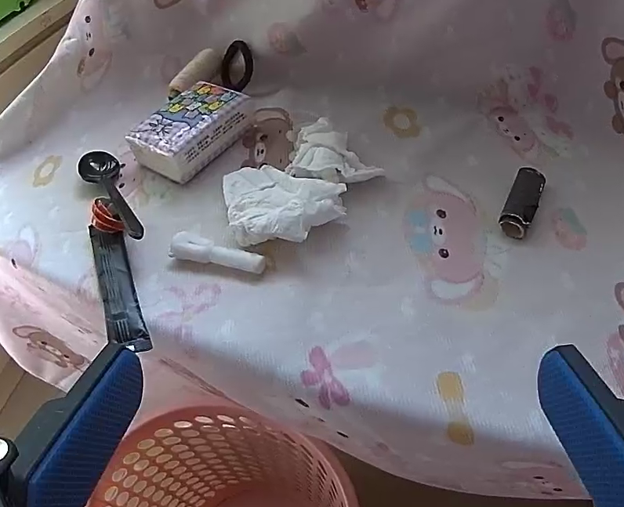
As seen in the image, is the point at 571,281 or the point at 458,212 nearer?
the point at 571,281

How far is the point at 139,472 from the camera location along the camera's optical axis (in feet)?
1.40

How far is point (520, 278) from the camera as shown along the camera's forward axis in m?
0.23

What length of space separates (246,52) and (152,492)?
44.2 centimetres

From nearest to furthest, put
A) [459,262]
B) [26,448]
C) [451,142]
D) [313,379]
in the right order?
1. [26,448]
2. [313,379]
3. [459,262]
4. [451,142]

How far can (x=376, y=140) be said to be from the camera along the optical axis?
12.12 inches

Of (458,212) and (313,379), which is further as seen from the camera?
(458,212)

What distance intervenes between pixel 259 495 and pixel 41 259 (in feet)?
1.41

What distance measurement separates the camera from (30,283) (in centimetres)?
27.5

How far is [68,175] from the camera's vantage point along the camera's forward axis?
320 millimetres

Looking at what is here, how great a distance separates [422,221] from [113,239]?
17.9 centimetres

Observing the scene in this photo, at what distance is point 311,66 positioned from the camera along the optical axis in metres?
0.34

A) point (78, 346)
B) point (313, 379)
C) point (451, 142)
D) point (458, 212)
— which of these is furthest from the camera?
point (78, 346)

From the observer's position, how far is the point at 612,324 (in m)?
0.20

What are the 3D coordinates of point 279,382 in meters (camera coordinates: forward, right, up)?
(0.211, -0.015, -0.058)

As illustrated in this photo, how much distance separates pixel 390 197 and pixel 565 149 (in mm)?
132

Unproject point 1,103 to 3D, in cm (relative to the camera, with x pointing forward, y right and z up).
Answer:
(53.0, -42.3, 19.0)

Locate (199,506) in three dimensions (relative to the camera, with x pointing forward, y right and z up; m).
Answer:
(0.534, -0.144, -0.319)

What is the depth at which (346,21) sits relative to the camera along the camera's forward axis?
0.31m

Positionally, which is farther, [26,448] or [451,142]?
[451,142]

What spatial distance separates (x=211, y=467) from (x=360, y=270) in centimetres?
38.4

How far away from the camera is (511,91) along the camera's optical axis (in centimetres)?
30.3

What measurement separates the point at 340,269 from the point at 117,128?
22.6 centimetres
